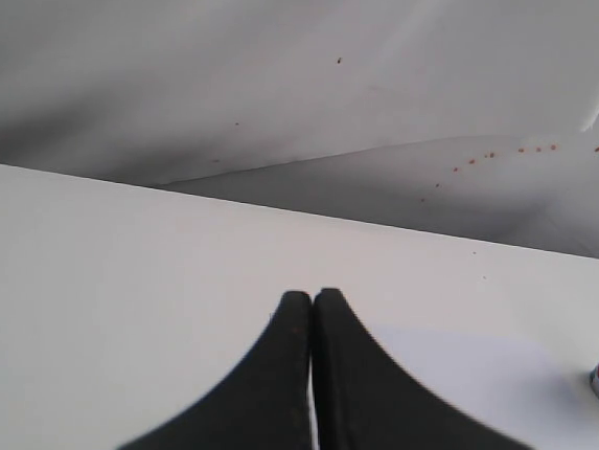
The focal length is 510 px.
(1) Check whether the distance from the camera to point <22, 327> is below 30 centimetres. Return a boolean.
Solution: False
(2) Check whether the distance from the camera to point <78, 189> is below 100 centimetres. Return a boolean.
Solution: True
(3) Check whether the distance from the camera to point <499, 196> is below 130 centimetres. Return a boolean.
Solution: True
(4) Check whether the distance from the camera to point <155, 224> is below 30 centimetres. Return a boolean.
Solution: False
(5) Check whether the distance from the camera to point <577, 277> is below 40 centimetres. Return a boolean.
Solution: False
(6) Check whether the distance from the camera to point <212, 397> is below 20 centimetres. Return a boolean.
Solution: True
